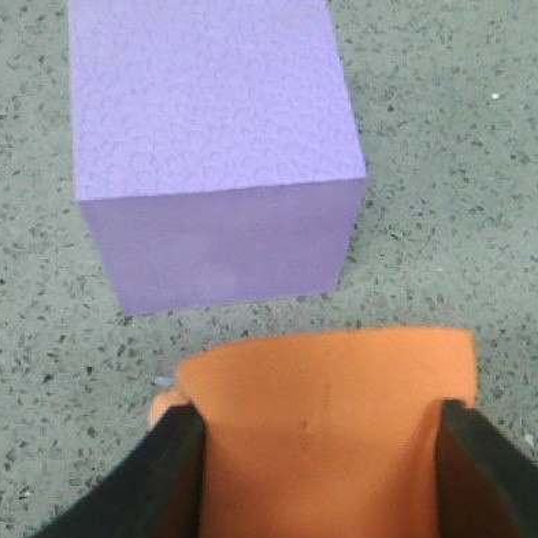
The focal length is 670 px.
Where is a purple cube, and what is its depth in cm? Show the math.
Location: (219, 160)
Opposite edges: (76, 158), (359, 146)
Size in pixels = sqrt((359 - 76)^2 + (158 - 146)^2) = 283 px
True size ≈ 5.9 cm
Depth = focal length * true size / size in pixels = 670 * 5.9 / 283 = 14.0 cm
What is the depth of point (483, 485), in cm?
9.4
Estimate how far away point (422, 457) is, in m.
0.117
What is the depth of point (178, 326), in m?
0.189
